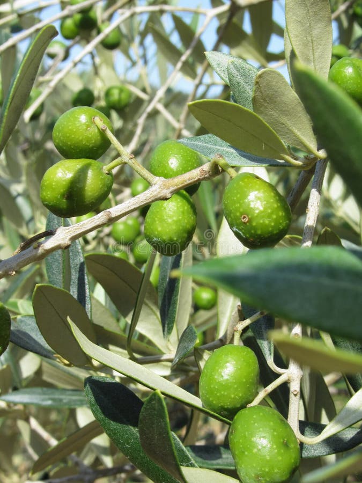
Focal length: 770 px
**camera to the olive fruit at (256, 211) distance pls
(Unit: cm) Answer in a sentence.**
From the viewpoint of this photo, the olive fruit at (256, 211) is 20.8 cm away.

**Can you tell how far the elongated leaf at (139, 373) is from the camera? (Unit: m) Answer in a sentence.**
Measured from the camera, the elongated leaf at (139, 373) is 0.208 m away.

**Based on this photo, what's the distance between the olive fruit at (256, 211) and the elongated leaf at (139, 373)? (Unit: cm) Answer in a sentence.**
The 3D distance between the olive fruit at (256, 211) and the elongated leaf at (139, 373) comes to 5.4 cm.

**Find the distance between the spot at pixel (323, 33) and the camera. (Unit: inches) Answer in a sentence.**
In this image, the depth of the spot at pixel (323, 33) is roughly 8.6 in.

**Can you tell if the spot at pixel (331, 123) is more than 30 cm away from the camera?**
No

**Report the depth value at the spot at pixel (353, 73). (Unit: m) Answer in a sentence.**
The estimated depth of the spot at pixel (353, 73) from the camera is 0.222 m.

